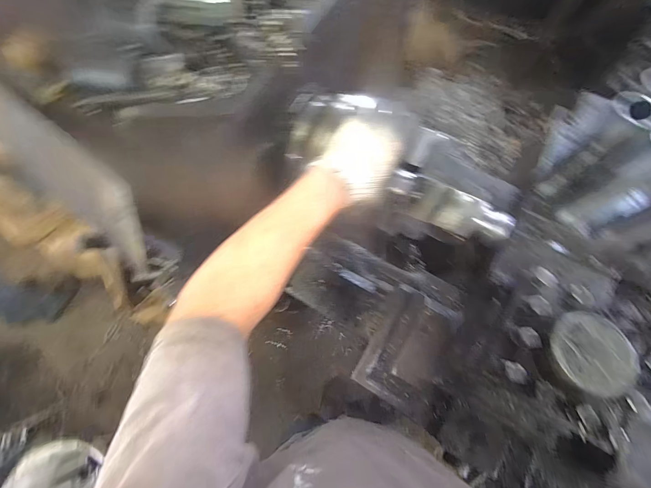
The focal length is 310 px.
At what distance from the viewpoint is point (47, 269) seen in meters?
1.452

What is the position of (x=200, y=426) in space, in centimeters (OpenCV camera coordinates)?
(-9.2, 13.4, 22.4)

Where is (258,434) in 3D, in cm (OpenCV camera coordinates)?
(-27.6, 78.1, 125.1)

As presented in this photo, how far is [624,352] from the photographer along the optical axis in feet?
1.088

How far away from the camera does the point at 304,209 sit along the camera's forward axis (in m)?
0.330

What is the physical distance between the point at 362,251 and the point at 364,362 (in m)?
0.217

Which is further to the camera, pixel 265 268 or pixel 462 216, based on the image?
pixel 462 216

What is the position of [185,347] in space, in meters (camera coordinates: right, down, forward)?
(-0.121, 0.089, 0.264)

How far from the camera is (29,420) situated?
4.020 ft

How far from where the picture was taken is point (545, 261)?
21.68 inches

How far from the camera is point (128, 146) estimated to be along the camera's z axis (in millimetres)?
383

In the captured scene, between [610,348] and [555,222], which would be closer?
[610,348]

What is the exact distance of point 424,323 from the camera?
0.555 metres

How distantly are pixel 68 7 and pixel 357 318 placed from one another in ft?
2.105

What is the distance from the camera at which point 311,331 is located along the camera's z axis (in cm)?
136.6

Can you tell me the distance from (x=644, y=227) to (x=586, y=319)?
28.9cm

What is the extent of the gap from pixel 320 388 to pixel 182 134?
3.938 ft

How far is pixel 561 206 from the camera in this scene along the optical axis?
0.542 metres

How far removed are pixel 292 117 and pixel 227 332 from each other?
1.101ft

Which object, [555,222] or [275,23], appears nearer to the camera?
[275,23]

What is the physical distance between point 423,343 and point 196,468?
1.400 ft

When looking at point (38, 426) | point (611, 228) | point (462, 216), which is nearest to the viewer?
point (462, 216)

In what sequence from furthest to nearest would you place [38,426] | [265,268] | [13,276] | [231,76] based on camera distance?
[13,276] → [38,426] → [231,76] → [265,268]
